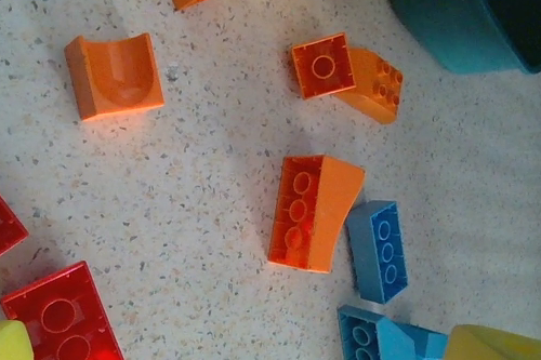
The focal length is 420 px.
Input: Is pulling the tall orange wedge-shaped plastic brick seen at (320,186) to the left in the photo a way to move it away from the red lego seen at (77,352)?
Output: No
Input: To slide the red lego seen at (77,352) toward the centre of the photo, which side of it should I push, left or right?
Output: Left
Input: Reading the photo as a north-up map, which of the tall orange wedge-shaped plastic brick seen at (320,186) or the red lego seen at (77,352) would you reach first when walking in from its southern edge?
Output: The red lego
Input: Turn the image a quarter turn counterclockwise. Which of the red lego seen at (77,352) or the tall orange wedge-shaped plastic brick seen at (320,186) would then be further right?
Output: The red lego
